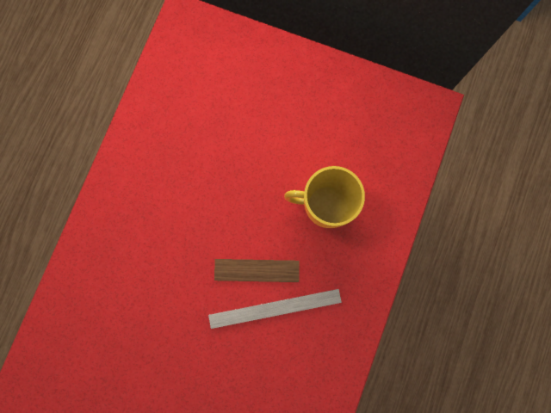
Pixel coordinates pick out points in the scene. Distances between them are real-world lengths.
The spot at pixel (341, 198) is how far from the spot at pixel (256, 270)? 6.9 in.
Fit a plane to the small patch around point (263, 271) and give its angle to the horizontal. 0°.
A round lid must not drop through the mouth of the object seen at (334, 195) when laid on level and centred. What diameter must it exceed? 3.0 in.
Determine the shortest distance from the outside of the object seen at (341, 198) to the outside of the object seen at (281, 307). 3.7 in.
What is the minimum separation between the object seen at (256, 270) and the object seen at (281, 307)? 0.9 in.
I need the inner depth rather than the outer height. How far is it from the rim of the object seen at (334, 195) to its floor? 3.9 in.
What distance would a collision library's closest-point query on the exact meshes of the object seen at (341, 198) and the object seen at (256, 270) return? 2.4 in.
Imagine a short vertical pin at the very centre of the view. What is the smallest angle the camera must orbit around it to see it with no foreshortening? 82°.
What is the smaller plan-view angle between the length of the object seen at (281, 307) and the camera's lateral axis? 11°.
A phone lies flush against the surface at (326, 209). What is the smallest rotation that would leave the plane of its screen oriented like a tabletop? 0°.
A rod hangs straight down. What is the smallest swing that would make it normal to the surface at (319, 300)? 0°.
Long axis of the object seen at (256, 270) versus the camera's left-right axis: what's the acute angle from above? 1°.
